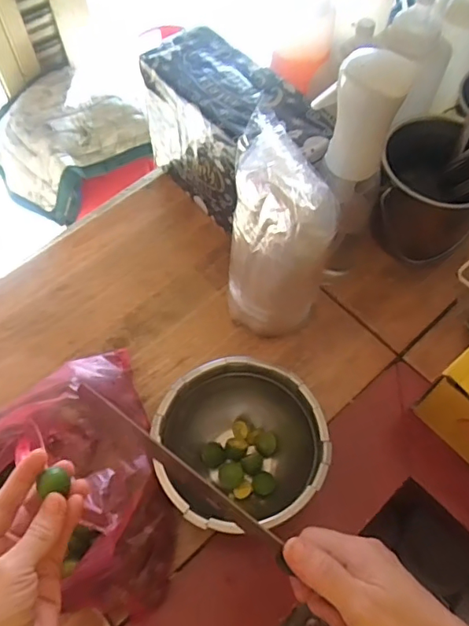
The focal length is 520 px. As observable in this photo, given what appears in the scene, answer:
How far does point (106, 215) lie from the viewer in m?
0.687

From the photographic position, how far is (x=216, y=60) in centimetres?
57.6

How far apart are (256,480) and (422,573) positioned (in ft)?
2.338

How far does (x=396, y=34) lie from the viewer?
586 millimetres

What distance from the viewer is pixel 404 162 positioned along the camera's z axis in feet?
2.084

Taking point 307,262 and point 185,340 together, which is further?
point 185,340

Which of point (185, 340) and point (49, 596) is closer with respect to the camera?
point (49, 596)

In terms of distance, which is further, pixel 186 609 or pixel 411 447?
pixel 411 447

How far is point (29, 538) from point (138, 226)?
1.391ft

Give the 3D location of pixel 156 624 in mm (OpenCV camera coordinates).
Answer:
(-72, 289, 480)

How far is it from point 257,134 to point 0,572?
37.1 cm

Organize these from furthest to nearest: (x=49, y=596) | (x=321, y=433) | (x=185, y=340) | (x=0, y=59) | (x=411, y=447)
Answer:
(x=0, y=59) → (x=185, y=340) → (x=411, y=447) → (x=321, y=433) → (x=49, y=596)

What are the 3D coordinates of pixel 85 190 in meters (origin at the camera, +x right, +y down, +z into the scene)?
(-0.355, -0.292, 1.241)

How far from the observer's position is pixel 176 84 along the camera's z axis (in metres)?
0.565

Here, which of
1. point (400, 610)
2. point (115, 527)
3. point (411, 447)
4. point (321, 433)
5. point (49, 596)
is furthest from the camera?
point (411, 447)

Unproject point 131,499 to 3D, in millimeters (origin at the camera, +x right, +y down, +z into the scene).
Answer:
(-88, 160, 446)

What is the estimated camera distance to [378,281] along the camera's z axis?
0.647 metres

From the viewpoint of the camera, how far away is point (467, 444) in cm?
52.3

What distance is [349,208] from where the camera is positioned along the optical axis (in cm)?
57.9

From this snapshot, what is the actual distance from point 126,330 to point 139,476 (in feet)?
0.678

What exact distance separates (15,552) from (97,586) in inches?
6.24

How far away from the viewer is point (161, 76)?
57.1 centimetres

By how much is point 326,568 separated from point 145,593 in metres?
0.216
